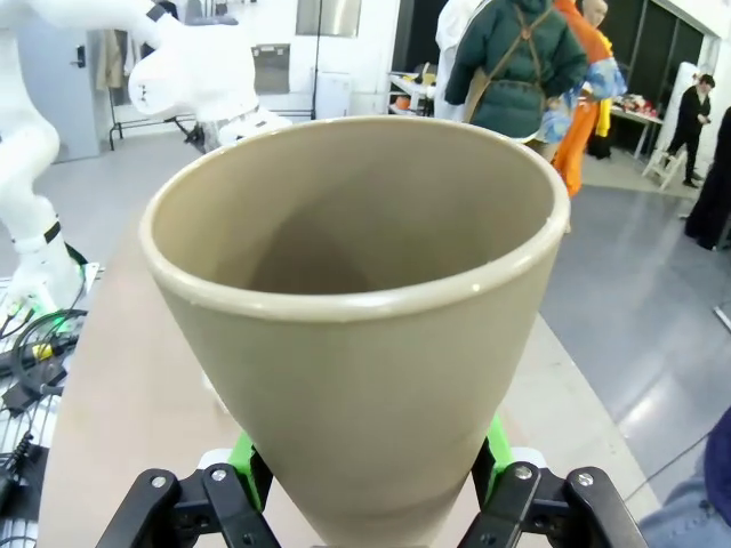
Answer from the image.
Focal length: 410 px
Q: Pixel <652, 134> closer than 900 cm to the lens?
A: Yes.
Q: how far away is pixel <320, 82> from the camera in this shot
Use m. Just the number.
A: 3.522
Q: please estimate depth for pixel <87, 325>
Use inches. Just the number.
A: 21.4
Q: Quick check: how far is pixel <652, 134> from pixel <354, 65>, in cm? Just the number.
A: 425.6
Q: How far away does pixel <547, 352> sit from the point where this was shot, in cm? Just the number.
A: 180.5
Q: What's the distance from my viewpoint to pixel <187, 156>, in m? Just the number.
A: 3.141
